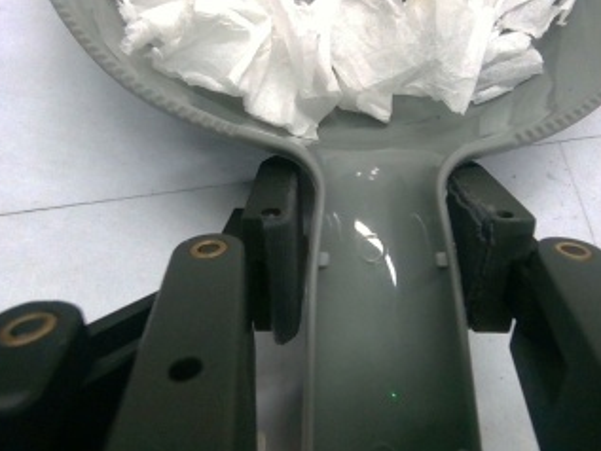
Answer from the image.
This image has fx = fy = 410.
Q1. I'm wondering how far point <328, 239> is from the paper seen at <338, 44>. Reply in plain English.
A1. roughly 50 millimetres

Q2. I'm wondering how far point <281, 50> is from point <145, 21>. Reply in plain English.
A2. roughly 30 millimetres

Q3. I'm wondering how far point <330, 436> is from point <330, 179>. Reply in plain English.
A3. roughly 53 millimetres

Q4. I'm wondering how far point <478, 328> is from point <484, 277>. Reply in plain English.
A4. roughly 12 millimetres

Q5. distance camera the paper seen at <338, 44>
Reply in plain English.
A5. The depth is 101 millimetres.

